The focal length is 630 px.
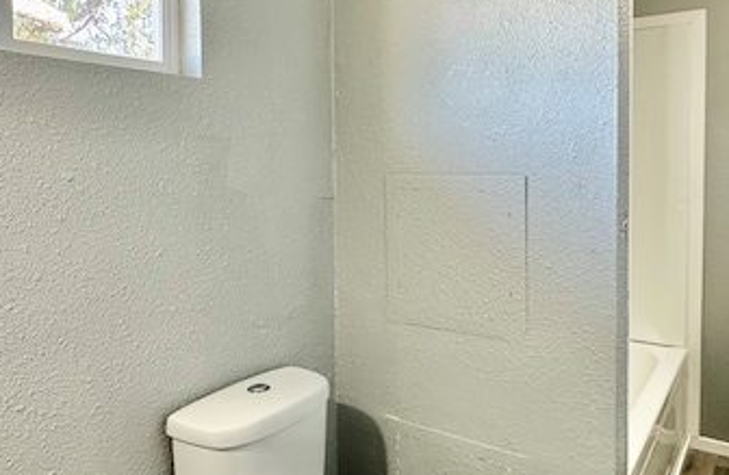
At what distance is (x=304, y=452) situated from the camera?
147cm

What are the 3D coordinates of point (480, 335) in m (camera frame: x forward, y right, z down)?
(1.58, 0.30, 0.25)

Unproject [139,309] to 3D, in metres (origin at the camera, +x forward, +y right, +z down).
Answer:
(1.34, -0.47, 0.15)

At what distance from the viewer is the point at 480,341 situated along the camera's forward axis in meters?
1.59

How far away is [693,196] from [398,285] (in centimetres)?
177

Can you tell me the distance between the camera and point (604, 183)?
1381mm

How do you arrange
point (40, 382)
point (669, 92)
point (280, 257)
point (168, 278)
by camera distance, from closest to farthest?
point (40, 382) < point (168, 278) < point (280, 257) < point (669, 92)

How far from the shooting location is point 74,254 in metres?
1.23

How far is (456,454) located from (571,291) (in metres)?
0.54

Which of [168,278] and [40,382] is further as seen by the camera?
[168,278]

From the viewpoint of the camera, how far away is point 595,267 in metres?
1.40

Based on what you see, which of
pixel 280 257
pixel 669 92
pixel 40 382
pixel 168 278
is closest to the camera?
pixel 40 382

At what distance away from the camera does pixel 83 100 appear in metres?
1.24

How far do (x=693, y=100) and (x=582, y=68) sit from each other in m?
1.69

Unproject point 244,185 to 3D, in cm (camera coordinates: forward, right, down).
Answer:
(155, -29, -12)

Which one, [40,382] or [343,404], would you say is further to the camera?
[343,404]

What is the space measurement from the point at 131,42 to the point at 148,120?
0.20 metres

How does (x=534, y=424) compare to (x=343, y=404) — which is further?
(x=343, y=404)

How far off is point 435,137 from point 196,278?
69 centimetres

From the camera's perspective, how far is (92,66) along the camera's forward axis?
4.12 feet

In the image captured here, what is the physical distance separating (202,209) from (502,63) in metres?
0.79

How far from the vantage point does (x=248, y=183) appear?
1.56 m

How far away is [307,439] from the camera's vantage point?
147 centimetres
